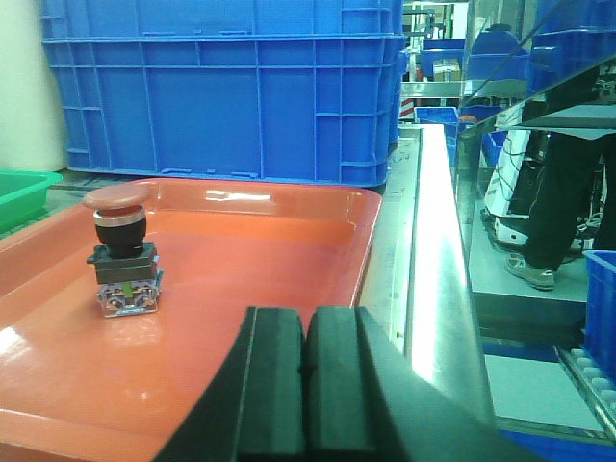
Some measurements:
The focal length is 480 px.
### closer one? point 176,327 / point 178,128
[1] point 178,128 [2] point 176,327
2

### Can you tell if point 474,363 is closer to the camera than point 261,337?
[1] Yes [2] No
2

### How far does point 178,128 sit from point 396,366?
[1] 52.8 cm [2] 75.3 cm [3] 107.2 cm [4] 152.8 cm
1

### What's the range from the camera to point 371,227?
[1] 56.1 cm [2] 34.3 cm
2

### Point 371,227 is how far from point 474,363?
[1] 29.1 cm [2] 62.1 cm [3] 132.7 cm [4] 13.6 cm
4

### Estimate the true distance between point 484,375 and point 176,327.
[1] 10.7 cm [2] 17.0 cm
2

